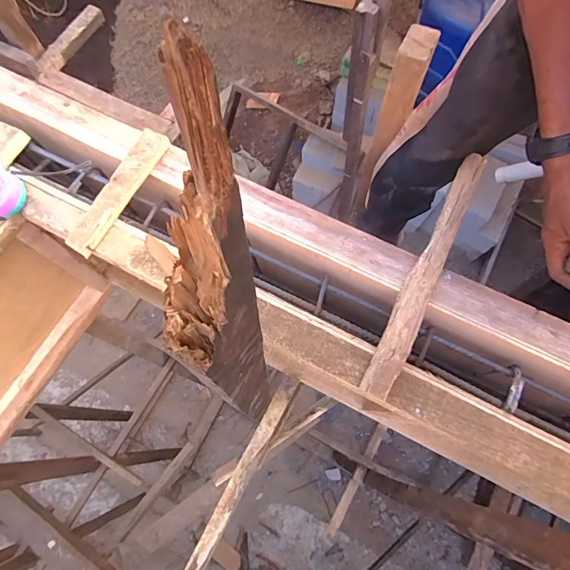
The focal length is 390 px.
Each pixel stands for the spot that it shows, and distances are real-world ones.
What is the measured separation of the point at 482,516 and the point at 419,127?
0.752 metres

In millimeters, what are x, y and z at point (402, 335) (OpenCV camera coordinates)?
(169, 73, 567)

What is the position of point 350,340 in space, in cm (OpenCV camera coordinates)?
(9.9, 8.3, 59.1)

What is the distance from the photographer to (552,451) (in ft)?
1.759

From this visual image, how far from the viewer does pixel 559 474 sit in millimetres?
526

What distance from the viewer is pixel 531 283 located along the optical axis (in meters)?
1.052

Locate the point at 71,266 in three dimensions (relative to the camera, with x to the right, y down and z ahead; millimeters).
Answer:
(-465, -41, 858)

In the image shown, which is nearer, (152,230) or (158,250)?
(158,250)

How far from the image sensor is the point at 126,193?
2.133 ft

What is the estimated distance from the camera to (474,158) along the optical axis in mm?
654

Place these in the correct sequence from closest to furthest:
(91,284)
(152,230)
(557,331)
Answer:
1. (557,331)
2. (152,230)
3. (91,284)

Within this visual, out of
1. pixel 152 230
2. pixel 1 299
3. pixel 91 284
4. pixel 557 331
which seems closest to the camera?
pixel 557 331

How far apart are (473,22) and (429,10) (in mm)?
267

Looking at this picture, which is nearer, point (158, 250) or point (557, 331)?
point (158, 250)

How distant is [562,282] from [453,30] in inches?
99.05

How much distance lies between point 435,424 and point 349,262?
0.265m

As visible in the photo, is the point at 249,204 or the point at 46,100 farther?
the point at 46,100

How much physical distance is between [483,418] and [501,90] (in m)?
0.454

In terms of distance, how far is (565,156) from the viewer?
38.3 cm

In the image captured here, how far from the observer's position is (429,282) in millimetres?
589

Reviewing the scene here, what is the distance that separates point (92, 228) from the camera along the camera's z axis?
62.6cm

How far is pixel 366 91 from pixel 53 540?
2.668m

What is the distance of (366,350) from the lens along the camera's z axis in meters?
0.584
